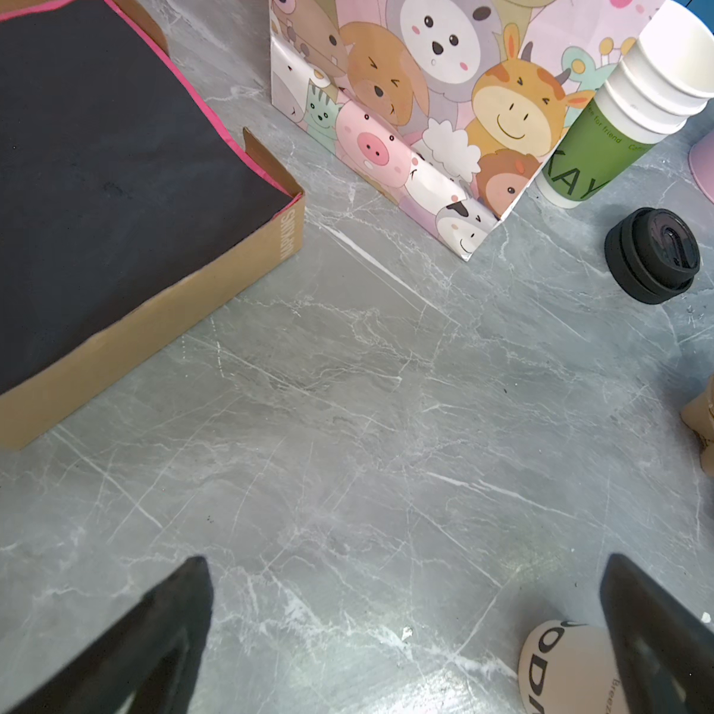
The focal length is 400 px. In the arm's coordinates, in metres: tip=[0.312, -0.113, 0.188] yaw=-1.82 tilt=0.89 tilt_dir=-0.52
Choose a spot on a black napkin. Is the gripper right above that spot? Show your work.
Black napkin: at (37, 216)
Going straight down, the gripper lands at: (324, 543)
Gap right in the image ~ -0.171 m
Gap up in the image ~ 0.158 m
Image right, in the arm's axes = (cos(yaw), sin(yaw)) = (cos(-1.82), sin(-1.82)) = (-0.247, -0.969)
Image up, in the arm's axes = (-sin(yaw), cos(yaw)) = (0.969, -0.247)
Move = gap right * image right + gap up * image up = -0.171 * (-0.247, -0.969) + 0.158 * (0.969, -0.247) = (0.195, 0.127) m
Goal = tip + move = (0.312, -0.113) + (0.195, 0.127) = (0.507, 0.014) m
Distance to move = sqrt(0.195**2 + 0.127**2) = 0.233 m
Lined up (within 0.02 m)? 0.233 >= 0.02, so no
